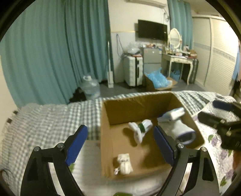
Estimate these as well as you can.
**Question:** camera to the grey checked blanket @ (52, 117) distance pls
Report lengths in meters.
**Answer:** 0.346 m.

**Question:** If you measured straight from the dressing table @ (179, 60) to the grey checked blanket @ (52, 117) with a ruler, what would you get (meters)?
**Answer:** 2.182 m.

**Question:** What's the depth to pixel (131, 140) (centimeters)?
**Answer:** 25.9 cm.

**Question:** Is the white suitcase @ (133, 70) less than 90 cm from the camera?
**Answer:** Nope.

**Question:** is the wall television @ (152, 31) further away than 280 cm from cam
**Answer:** Nope.

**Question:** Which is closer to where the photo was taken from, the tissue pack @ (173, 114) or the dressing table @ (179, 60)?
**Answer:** The tissue pack.

